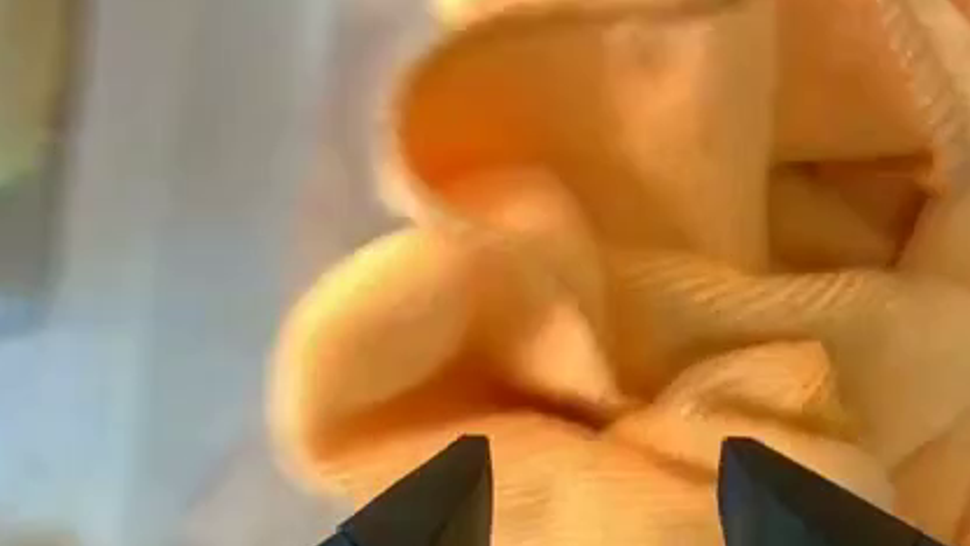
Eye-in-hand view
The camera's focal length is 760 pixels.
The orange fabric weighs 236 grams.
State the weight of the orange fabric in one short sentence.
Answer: The orange fabric weighs 236 grams.
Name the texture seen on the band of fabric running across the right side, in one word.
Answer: Ribbed
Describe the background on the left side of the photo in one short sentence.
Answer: It is a blurry, pale grey area with no clear details.
What's the distance from the claw tips to the point at [730, 290] in cm? Roughly is fine. Leave out the unit.
Answer: 5
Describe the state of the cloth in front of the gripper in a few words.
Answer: Crumpled and bunched up
